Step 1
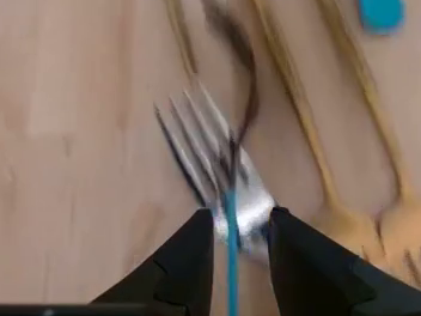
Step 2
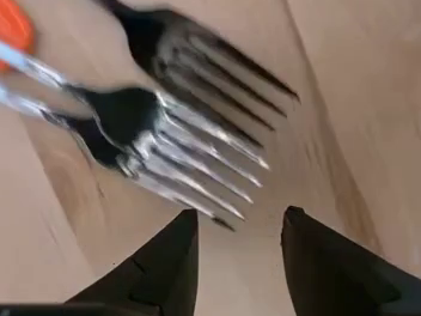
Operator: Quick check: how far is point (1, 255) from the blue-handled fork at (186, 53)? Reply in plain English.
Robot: 9.1 centimeters or so.
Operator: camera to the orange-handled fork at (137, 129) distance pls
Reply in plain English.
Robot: Somewhere near 12.1 centimeters.
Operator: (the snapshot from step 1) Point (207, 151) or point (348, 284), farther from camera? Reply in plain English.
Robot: Point (207, 151) is farther.
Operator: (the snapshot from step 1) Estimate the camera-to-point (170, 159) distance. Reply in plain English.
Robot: Roughly 16.0 centimeters.
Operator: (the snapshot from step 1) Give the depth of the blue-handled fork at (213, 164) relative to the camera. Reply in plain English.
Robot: Depth: 15.8 centimeters.
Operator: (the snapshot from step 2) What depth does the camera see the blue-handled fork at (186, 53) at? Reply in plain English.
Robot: Roughly 11.9 centimeters from the viewpoint.
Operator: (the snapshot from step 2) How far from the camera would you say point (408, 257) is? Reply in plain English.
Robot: Estimated at 12.9 centimeters.
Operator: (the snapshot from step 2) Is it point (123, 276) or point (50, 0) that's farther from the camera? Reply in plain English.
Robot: I think point (50, 0).
